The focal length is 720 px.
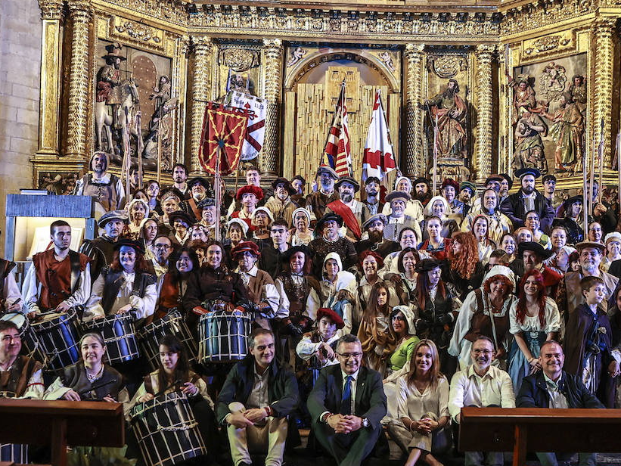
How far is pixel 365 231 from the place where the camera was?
9.03 m

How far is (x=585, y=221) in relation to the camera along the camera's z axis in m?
7.64

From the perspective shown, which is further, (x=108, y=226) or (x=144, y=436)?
(x=108, y=226)

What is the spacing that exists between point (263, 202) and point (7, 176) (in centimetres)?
505

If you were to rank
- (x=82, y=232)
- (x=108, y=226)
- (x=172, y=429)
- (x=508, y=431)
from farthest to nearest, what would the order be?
(x=82, y=232), (x=108, y=226), (x=172, y=429), (x=508, y=431)

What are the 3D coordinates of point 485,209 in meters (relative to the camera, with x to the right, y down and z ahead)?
(2.34, -0.32, 9.48)

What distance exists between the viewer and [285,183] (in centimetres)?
1038

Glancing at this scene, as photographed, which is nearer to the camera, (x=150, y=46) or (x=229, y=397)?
(x=229, y=397)

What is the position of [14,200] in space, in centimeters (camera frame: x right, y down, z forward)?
(-353, -38, 900)

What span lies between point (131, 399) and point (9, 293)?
67.4 inches

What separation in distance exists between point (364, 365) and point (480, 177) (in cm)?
946

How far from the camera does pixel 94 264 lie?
6806 millimetres

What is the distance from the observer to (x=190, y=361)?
242 inches

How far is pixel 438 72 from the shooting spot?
48.9ft

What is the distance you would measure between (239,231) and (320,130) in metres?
6.96

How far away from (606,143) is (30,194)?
9672 mm

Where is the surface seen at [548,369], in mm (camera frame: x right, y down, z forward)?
(1787, 1026, 5251)

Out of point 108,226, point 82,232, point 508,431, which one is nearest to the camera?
point 508,431

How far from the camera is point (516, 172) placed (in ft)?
44.1

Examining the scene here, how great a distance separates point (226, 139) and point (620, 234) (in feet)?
18.5

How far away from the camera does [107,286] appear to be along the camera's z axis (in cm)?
653

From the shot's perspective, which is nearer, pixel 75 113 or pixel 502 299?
pixel 502 299

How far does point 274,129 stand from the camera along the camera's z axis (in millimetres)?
15042
